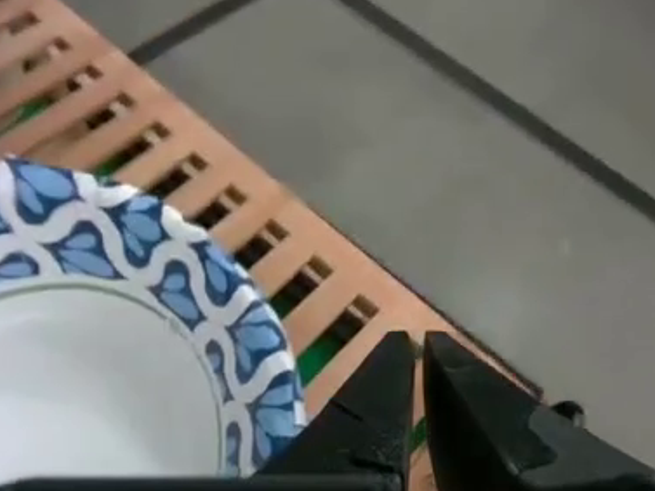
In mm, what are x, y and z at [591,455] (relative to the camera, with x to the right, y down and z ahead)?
(29, 23, 60)

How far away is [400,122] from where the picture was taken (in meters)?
1.60

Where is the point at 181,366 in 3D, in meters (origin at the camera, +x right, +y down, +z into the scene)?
(-0.055, 0.047, 0.220)

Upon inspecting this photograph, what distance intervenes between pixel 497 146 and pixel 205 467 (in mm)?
1507

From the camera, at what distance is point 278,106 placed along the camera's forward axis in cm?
162.6

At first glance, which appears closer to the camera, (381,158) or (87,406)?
(87,406)

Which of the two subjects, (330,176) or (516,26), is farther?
(516,26)

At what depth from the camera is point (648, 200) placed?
4.871ft

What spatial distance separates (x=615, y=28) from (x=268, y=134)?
3.988ft

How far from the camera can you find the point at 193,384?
216 millimetres

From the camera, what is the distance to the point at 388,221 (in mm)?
1442

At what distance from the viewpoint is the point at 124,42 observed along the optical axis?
1.74m

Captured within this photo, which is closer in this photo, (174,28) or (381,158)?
(381,158)

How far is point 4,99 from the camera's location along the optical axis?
292mm

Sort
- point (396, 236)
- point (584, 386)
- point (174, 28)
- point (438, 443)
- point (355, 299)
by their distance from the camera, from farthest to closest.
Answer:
point (174, 28), point (396, 236), point (584, 386), point (355, 299), point (438, 443)

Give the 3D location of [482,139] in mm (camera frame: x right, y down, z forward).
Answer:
(438, -299, 1580)

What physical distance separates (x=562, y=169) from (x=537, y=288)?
392mm

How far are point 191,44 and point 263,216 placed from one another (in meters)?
1.64

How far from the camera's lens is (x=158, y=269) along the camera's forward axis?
22.2 centimetres

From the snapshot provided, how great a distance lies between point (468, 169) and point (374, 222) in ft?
1.04

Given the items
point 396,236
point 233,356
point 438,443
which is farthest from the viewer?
point 396,236

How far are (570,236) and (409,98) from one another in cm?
60.9

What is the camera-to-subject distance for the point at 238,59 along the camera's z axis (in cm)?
171.6
